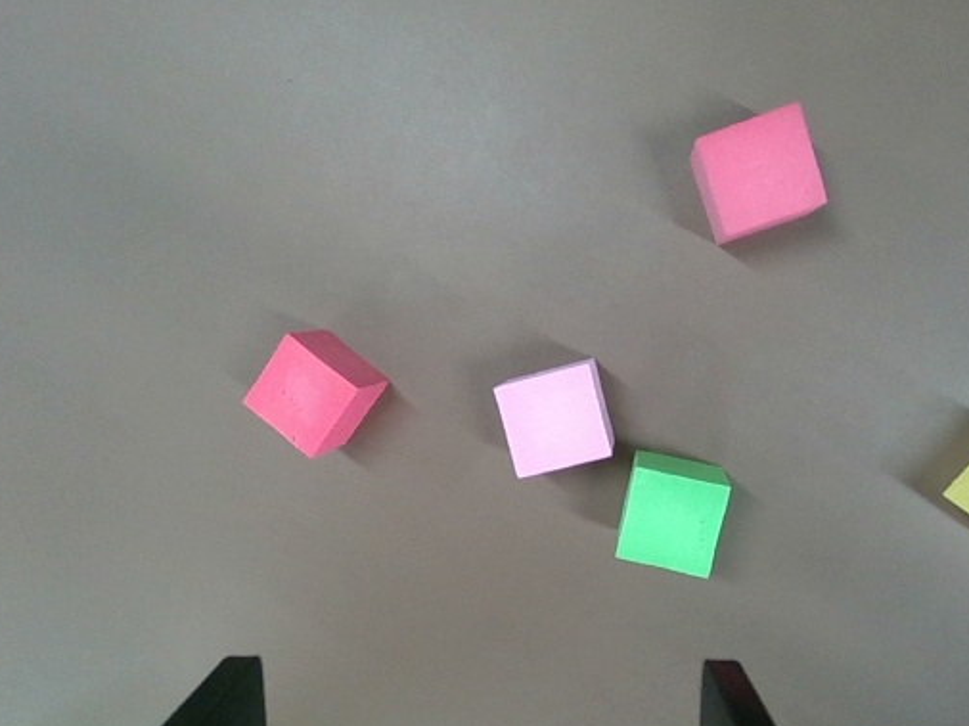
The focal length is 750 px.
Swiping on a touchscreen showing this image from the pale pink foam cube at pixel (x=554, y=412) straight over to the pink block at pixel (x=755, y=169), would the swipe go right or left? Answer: right
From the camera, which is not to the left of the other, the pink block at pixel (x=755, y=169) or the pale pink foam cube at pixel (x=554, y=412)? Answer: the pink block
